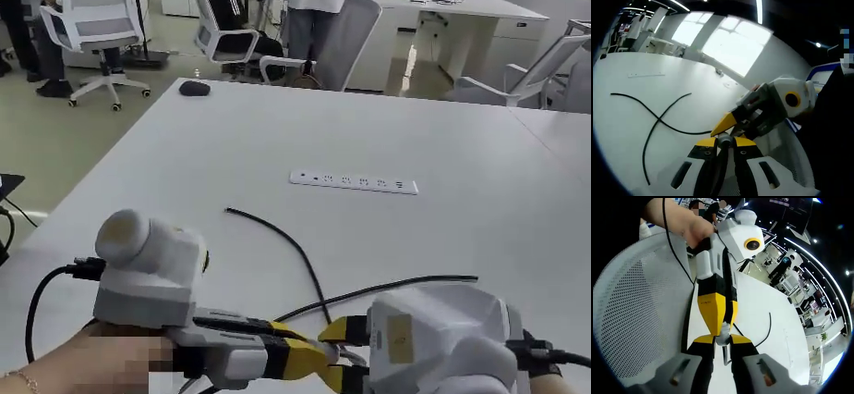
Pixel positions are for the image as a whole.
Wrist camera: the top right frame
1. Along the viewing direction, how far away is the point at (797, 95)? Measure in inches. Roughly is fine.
approximately 3 in
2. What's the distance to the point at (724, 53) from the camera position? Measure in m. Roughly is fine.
approximately 2.25 m
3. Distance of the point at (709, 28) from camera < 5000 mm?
yes
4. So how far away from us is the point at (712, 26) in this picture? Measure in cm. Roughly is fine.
approximately 204 cm
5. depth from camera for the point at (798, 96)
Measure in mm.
approximately 88 mm
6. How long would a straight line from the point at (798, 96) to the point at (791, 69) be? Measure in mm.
approximately 2498 mm
